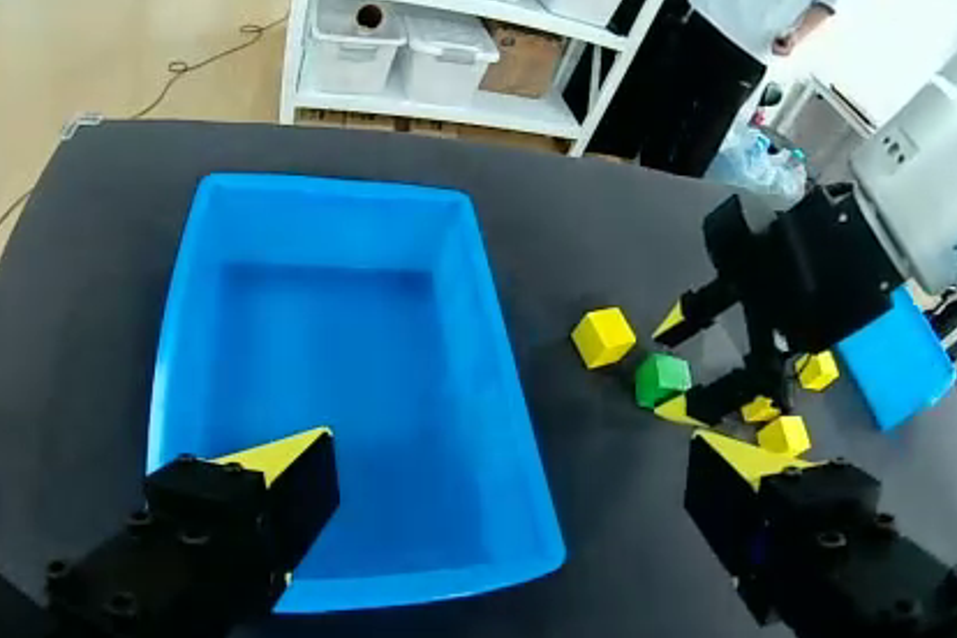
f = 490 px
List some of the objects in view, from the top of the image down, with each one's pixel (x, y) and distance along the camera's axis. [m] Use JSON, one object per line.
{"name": "white plastic storage box", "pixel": [447, 58], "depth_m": 1.457}
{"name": "cardboard box", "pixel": [528, 63], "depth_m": 1.683}
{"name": "white storage shelf", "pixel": [549, 114], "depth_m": 1.799}
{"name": "blue plastic tray", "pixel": [368, 313], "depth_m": 0.304}
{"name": "yellow cube", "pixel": [604, 336], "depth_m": 0.330}
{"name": "blue plastic bin", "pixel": [898, 361], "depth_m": 0.400}
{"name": "yellow cube", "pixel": [819, 371], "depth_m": 0.398}
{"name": "green cube", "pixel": [662, 377], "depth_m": 0.322}
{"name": "yellow cube", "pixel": [789, 435], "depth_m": 0.323}

